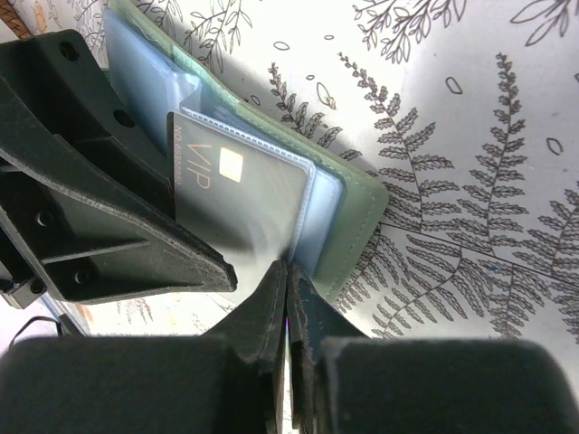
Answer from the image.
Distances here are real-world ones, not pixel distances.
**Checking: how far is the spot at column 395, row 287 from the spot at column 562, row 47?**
roughly 77 mm

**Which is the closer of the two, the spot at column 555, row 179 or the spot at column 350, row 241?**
the spot at column 555, row 179

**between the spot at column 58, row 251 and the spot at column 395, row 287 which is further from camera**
the spot at column 58, row 251

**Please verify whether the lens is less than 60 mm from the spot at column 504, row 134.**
no

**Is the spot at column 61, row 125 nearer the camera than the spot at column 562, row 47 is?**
no

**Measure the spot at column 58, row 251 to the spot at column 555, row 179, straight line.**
roughly 168 mm

